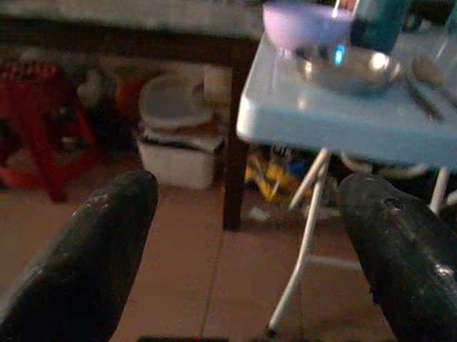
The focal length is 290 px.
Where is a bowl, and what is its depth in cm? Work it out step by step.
Position in the image: (295, 26)
Edge pixels: (264, 24), (349, 32)
Span in pixels = √((349 - 264)² + (32 - 24)²) = 85 px
True span ≈ 13.0 cm
Depth = focal length × true span / span in pixels = 290 × 13.0 / 85 = 44.4 cm
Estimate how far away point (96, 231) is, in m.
0.063
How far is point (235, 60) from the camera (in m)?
0.707
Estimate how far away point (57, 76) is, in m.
1.020
